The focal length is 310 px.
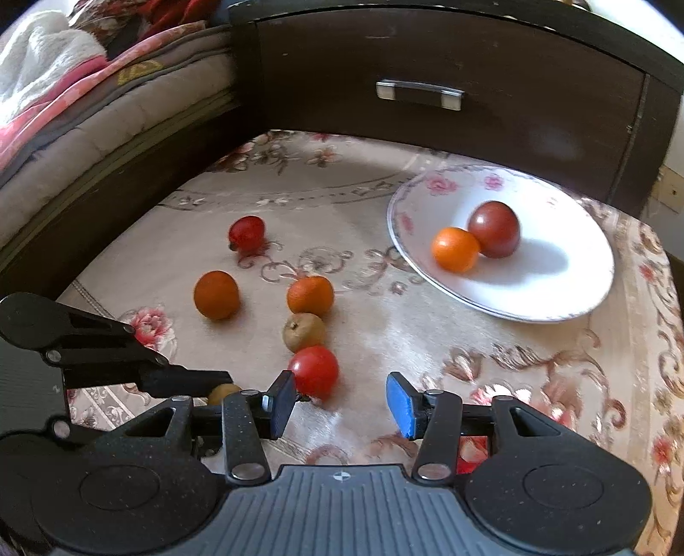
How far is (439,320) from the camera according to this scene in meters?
0.208

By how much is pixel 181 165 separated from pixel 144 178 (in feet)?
0.200

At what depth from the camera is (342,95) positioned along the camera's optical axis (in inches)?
12.92

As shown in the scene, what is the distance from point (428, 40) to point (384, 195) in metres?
0.180

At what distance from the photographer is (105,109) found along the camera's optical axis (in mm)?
243

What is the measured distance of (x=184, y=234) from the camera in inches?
11.57

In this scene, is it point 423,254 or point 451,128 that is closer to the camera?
point 423,254

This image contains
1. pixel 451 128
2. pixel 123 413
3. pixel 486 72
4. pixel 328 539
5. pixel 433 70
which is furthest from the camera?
pixel 451 128

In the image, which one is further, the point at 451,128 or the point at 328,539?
the point at 451,128

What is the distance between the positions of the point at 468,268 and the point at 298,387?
0.138 m

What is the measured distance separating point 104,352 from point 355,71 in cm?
36.5

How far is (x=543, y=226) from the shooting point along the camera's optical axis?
24.0 centimetres

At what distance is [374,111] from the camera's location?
32.6 cm

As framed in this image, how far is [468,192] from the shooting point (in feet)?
0.893

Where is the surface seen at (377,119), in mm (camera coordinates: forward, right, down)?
(332, 40, -218)

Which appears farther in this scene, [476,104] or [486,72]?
[476,104]

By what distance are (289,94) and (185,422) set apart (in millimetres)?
426

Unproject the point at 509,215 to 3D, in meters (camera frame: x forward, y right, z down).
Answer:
(0.201, 0.120, -0.062)

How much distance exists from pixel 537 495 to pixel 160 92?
482 millimetres

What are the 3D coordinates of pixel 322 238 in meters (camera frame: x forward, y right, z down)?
(0.272, -0.019, -0.055)

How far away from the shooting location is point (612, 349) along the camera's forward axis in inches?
6.61

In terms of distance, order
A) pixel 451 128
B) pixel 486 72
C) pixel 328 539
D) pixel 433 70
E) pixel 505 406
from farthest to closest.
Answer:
pixel 451 128 > pixel 433 70 > pixel 486 72 > pixel 505 406 > pixel 328 539

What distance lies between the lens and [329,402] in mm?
180
